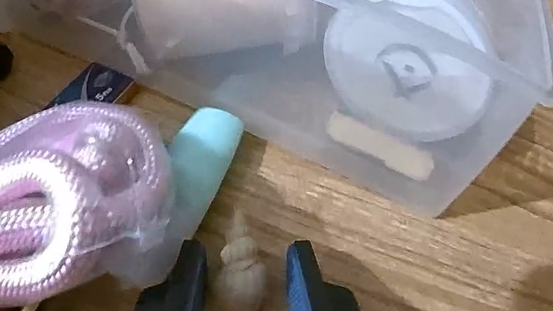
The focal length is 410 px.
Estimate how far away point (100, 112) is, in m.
0.12
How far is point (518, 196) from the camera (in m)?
0.14
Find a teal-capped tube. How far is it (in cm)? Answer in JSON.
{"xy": [207, 156], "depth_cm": 14.0}
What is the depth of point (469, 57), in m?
0.08
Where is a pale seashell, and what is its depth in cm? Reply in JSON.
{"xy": [242, 286], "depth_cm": 12.3}
